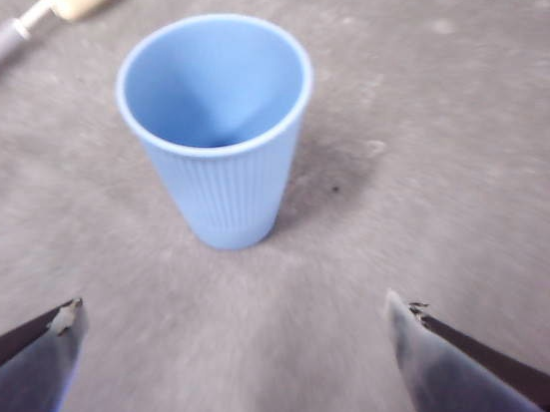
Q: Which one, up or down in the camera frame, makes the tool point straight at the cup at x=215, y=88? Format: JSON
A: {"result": "up"}
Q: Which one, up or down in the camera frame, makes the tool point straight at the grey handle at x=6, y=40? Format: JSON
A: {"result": "up"}
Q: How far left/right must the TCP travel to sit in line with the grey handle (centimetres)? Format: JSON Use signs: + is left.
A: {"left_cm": 18.1}
